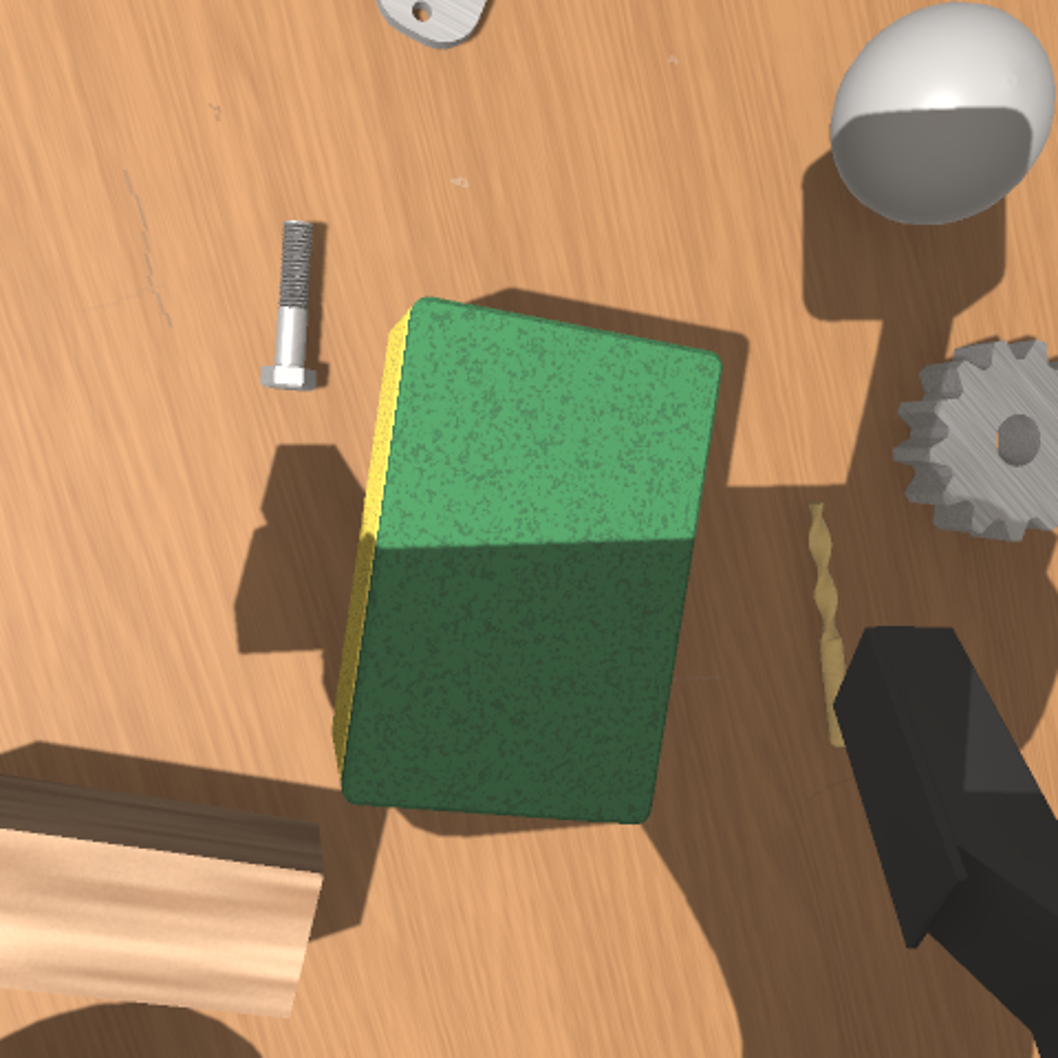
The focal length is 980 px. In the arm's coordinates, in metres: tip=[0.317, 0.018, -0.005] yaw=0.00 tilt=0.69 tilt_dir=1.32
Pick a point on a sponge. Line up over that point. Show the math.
Sponge: at (521, 567)
Going straight down, the gripper lands at: (341, 563)
Offset right in the picture ≈ 0.029 m
Offset up in the picture ≈ 0.004 m
Picture right, in the arm's axes = (cos(yaw), sin(yaw)) = (cos(0.00), sin(0.00)) = (1.000, 0.000)
Picture up, in the arm's axes = (-sin(yaw), cos(yaw)) = (0.000, 1.000)
Move = offset right · picture right + offset up · picture up = 0.029 · (1.000, 0.000) + 0.004 · (0.000, 1.000) = (0.029, 0.004) m
Goal = tip + move = (0.317, 0.018) + (0.029, 0.004) = (0.346, 0.022) m
Distance to move = √(0.029² + 0.004²) = 0.029 m
Lined up already (within 0.02 m)? 0.029 ≥ 0.02, so no
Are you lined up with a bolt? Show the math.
Bolt: at (292, 314)
Going straight down, the gripper lands at: (341, 563)
Offset right in the picture ≈ -0.011 m
Offset up in the picture ≈ 0.050 m
Picture right, in the arm's axes = (cos(yaw), sin(yaw)) = (cos(0.00), sin(0.00)) = (1.000, 0.000)
Picture up, in the arm's axes = (-sin(yaw), cos(yaw)) = (0.000, 1.000)
Move = offset right · picture right + offset up · picture up = -0.011 · (1.000, 0.000) + 0.050 · (0.000, 1.000) = (-0.011, 0.050) m
Goal = tip + move = (0.317, 0.018) + (-0.011, 0.050) = (0.306, 0.068) m
Distance to move = √((-0.011)² + 0.050²) = 0.051 m
Lined up (within 0.02 m)? 0.051 ≥ 0.02, so no
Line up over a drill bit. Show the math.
Drill bit: at (827, 611)
Going straight down, the gripper lands at: (341, 563)
Offset right in the picture ≈ 0.111 m
Offset up in the picture ≈ -0.010 m
Picture right, in the arm's axes = (cos(yaw), sin(yaw)) = (cos(0.00), sin(0.00)) = (1.000, 0.000)
Picture up, in the arm's axes = (-sin(yaw), cos(yaw)) = (0.000, 1.000)
Move = offset right · picture right + offset up · picture up = 0.111 · (1.000, 0.000) + (-0.010) · (0.000, 1.000) = (0.111, -0.010) m
Goal = tip + move = (0.317, 0.018) + (0.111, -0.010) = (0.428, 0.008) m
Distance to move = √(0.111² + (-0.010)²) = 0.111 m
Lined up already (within 0.02 m)? 0.111 ≥ 0.02, so no
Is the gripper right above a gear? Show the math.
Gear: at (1026, 439)
Going straight down, the gripper lands at: (341, 563)
Offset right in the picture ≈ 0.158 m
Offset up in the picture ≈ 0.031 m
Picture right, in the arm's axes = (cos(yaw), sin(yaw)) = (cos(0.00), sin(0.00)) = (1.000, 0.000)
Picture up, in the arm's axes = (-sin(yaw), cos(yaw)) = (0.000, 1.000)
Move = offset right · picture right + offset up · picture up = 0.158 · (1.000, 0.000) + 0.031 · (0.000, 1.000) = (0.158, 0.031) m
Goal = tip + move = (0.317, 0.018) + (0.158, 0.031) = (0.475, 0.049) m
Distance to move = √(0.158² + 0.031²) = 0.161 m
Lined up (within 0.02 m)? 0.161 ≥ 0.02, so no
